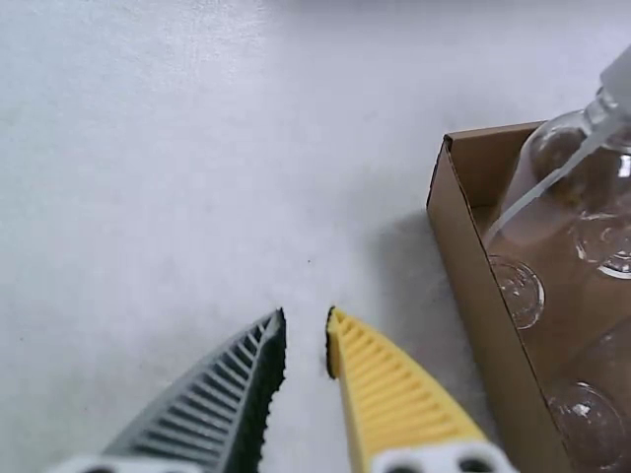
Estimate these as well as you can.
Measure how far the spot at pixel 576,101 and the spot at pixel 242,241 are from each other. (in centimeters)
21.7 cm
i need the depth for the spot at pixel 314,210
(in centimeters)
23.0 cm
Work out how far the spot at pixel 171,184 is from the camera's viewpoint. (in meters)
0.242 m
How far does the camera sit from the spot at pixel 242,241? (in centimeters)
22.1 cm
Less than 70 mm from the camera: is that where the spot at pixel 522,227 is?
No
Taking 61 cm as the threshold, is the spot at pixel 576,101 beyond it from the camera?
No
